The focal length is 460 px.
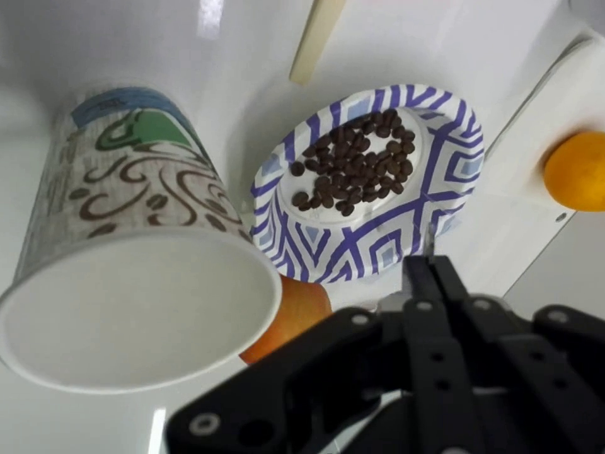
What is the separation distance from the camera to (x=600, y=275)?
1.332 ft

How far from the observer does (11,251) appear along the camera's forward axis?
264 millimetres

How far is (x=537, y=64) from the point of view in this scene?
286mm

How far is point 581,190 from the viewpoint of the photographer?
12.52 inches

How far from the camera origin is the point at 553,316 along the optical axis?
113 mm

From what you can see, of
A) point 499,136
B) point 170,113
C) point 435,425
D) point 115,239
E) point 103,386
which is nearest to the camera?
point 435,425

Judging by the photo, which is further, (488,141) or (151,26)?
(488,141)

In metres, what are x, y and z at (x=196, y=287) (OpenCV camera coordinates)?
(-0.041, 0.024, 0.187)

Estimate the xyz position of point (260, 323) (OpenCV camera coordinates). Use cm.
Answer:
(-1.6, 3.7, 17.9)

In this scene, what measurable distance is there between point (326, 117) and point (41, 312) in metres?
0.137

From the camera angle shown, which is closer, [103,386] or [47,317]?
[47,317]

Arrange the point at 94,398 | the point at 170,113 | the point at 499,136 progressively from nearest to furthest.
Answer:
the point at 170,113 → the point at 499,136 → the point at 94,398

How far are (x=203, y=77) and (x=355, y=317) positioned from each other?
155mm

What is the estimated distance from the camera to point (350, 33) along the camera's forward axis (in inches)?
9.12

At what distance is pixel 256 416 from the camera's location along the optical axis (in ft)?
0.290

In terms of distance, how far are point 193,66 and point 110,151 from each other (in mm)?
74

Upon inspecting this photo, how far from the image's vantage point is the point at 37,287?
137mm

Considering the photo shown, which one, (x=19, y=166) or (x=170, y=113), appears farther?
(x=19, y=166)

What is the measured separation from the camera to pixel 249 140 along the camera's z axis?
0.258 metres

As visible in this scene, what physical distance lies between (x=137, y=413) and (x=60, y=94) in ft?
1.082

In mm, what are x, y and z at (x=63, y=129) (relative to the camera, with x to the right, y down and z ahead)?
(-93, -38, 191)

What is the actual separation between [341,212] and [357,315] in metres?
0.198

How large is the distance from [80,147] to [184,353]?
86 mm
